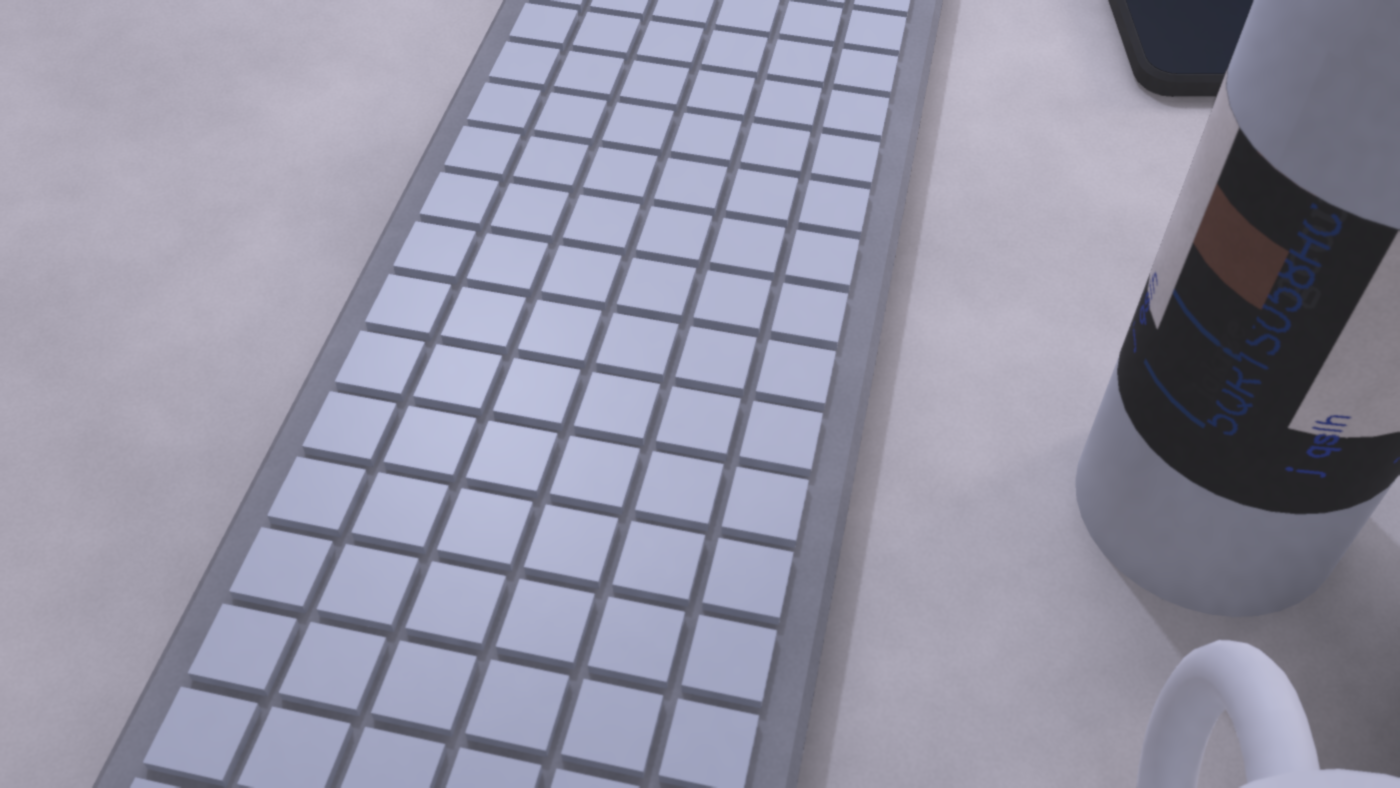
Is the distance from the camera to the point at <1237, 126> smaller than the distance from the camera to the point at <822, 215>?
Yes
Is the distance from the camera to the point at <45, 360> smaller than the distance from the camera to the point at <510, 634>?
No
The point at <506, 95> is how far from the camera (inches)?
15.0 inches
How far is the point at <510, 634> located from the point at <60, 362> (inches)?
5.8 inches
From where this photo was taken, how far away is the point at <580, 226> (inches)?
13.8 inches
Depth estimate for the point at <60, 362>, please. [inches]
13.5 inches
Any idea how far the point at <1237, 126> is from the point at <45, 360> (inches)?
11.0 inches
